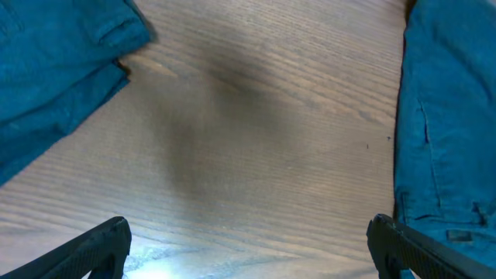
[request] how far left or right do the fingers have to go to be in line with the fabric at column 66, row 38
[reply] 17 cm left
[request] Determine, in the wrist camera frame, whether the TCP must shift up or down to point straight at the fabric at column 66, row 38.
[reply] up
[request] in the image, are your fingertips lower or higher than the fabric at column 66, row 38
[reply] lower
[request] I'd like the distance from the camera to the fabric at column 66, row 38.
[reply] roughly 23 cm
